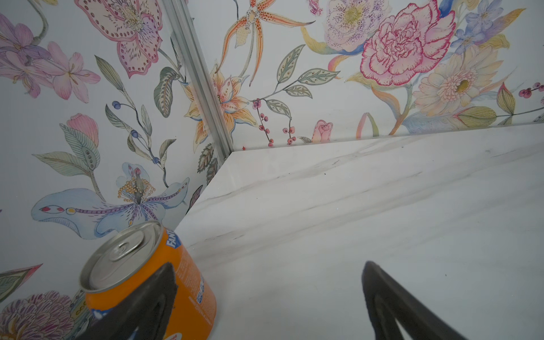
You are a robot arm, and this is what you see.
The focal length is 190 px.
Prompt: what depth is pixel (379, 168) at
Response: ~338 millimeters.

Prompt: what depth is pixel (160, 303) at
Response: ~83 millimeters.

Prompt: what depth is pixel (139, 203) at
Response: ~332 millimeters.

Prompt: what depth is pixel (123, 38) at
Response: ~320 millimeters.

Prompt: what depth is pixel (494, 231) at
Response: ~209 millimeters.

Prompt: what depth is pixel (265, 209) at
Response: ~317 millimeters.

